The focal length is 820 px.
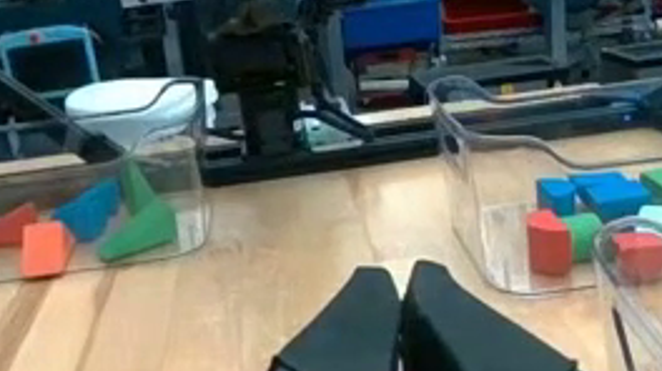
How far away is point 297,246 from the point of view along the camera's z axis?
1.999ft

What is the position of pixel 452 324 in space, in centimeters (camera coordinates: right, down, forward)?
(1.3, 1.5, 8.7)

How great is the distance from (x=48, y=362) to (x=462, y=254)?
0.279 metres

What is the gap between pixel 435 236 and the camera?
60.1 cm

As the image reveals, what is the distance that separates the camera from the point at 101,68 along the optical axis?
2550 mm

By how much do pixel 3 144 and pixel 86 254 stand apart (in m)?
0.162

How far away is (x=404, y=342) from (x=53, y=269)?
561mm

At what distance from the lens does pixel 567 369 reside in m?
0.076

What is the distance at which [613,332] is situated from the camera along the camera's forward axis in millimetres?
447

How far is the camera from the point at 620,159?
70.5 centimetres

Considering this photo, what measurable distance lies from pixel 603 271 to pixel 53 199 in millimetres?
391

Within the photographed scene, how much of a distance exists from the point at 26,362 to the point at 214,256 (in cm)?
16.2

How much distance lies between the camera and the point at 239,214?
0.690 m

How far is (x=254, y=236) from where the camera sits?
64.0cm

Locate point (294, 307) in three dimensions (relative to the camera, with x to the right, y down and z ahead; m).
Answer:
(-0.024, 0.078, 0.525)

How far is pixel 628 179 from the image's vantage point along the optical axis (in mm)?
600

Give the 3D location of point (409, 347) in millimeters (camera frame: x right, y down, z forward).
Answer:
(9, 19, 94)
